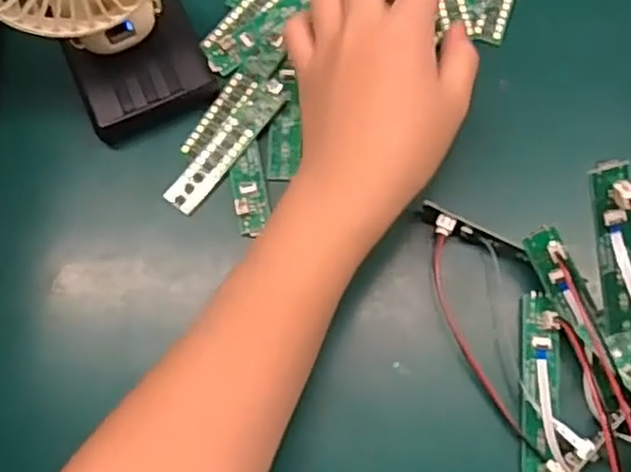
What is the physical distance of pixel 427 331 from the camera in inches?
13.65

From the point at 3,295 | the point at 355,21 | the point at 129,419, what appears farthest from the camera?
the point at 3,295

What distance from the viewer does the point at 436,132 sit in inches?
12.09

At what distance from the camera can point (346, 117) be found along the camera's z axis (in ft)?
0.989

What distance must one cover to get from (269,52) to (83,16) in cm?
10.0

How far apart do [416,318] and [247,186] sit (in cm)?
10.9

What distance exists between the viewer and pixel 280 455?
0.317 m

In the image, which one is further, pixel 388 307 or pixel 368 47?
pixel 388 307

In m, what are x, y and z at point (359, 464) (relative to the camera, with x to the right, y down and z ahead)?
(0.020, 0.105, 0.325)

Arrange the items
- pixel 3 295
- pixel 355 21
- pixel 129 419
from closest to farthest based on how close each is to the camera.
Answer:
pixel 129 419, pixel 355 21, pixel 3 295

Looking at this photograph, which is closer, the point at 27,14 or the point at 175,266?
the point at 27,14

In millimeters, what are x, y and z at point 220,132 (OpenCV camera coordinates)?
(-50, -55, 374)

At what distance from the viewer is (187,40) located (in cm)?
38.1

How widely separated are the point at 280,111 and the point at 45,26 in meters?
0.122

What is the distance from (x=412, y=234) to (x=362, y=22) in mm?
107

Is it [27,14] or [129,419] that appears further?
[27,14]

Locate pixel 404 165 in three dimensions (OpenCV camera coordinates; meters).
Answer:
(0.038, -0.031, 0.304)

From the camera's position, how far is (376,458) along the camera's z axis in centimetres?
32.7

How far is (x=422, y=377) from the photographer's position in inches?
13.41

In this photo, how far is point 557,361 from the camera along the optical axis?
0.333 meters

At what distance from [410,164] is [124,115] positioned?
15.6 centimetres

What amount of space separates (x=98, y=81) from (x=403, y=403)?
0.744 ft

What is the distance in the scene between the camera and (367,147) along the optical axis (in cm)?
30.0
